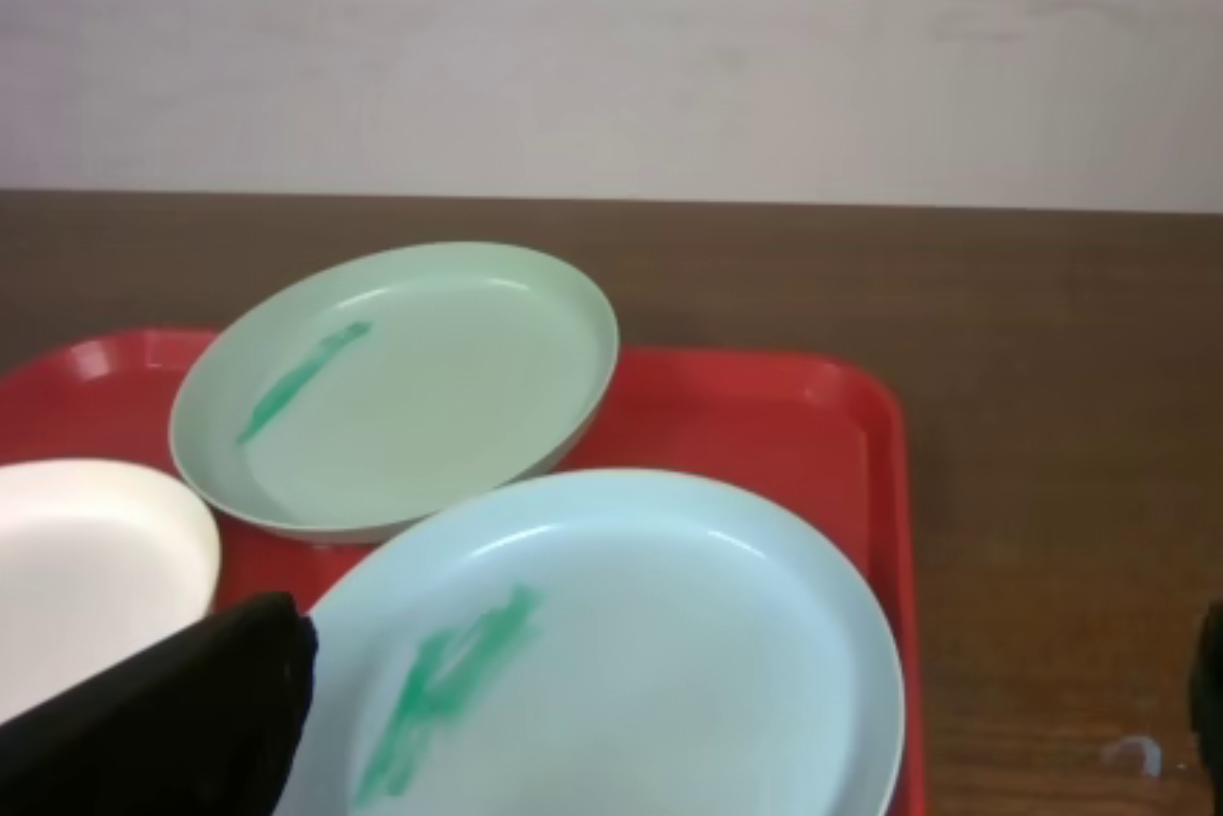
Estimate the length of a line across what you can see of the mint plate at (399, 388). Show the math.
True span: about 18.7 cm
Edge pixels: (186, 476), (604, 297)
Apparent span = sqrt((604 - 186)^2 + (476 - 297)^2) = 455 px
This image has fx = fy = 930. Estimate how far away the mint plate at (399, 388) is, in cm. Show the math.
Depth = focal length * true span / apparent span = 930 * 18.7 / 455 = 38.2 cm
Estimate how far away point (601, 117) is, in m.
0.610
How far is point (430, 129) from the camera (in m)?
0.626
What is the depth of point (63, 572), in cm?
33.6
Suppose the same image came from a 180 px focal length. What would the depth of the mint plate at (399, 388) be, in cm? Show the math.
Depth = focal length * true span / apparent span = 180 * 18.7 / 455 = 7.4 cm
